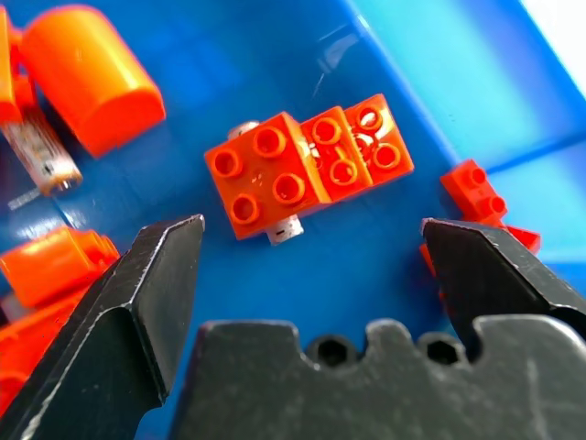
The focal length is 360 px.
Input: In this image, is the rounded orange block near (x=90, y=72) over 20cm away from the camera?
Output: No
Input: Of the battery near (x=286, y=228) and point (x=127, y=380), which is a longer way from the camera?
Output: The battery near (x=286, y=228)
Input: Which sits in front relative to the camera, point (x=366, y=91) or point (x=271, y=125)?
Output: Point (x=271, y=125)
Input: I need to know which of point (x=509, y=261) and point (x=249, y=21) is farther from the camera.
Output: Point (x=249, y=21)
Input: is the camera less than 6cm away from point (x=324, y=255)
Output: No
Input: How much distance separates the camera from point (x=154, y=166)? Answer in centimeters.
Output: Around 14.1cm
